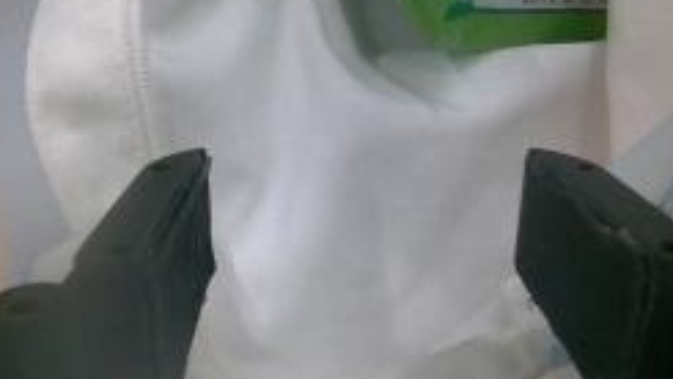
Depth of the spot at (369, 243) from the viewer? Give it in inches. Approximately 7.0 in.
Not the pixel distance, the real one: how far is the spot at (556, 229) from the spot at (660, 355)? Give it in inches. Estimated: 0.9 in.
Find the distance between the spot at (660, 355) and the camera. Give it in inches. I'd estimate 2.9 in.
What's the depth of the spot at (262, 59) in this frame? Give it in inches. Looks like 7.0 in.
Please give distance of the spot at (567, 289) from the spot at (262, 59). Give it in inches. Straight line: 4.7 in.
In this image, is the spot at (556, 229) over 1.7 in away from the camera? yep
